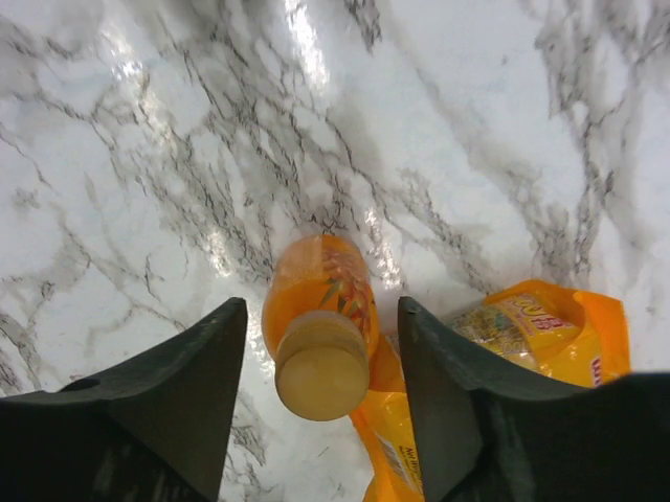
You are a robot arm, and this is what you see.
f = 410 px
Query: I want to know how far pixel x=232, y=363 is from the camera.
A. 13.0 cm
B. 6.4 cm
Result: A
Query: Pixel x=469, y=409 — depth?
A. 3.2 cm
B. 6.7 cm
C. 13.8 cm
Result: B
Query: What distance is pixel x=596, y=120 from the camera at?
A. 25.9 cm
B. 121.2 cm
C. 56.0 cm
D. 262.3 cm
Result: A
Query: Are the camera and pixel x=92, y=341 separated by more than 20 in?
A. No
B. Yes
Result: A
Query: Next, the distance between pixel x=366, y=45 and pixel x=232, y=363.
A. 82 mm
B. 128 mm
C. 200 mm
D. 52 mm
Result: C
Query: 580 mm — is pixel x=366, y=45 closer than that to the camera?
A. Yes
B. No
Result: A
